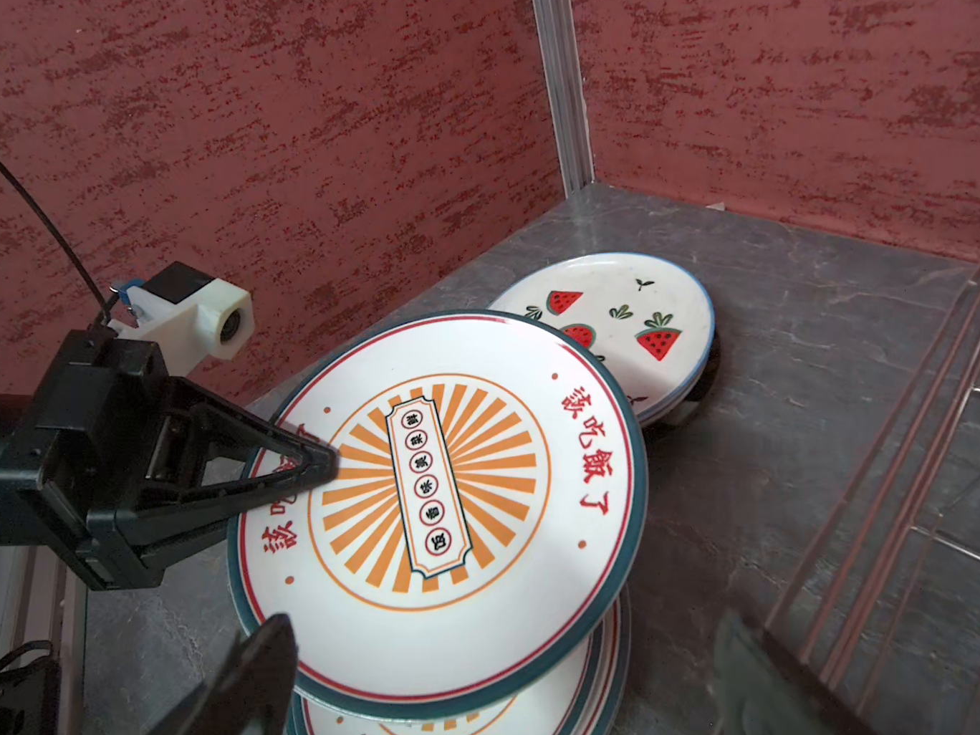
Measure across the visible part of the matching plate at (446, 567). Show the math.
Physical span ≈ 17.7 cm
Edge pixels: (360, 714), (525, 319)
Apparent span = √((525 − 360)² + (714 − 319)²) = 428 px
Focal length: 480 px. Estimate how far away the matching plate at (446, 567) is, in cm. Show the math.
Distance = focal length × physical span / apparent span = 480 × 17.7 / 428 = 19.9 cm
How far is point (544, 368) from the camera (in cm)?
24.4
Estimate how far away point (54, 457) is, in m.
0.162
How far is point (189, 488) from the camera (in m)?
0.207
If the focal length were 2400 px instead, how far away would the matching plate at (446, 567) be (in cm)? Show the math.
Distance = focal length × physical span / apparent span = 2400 × 17.7 / 428 = 99.3 cm
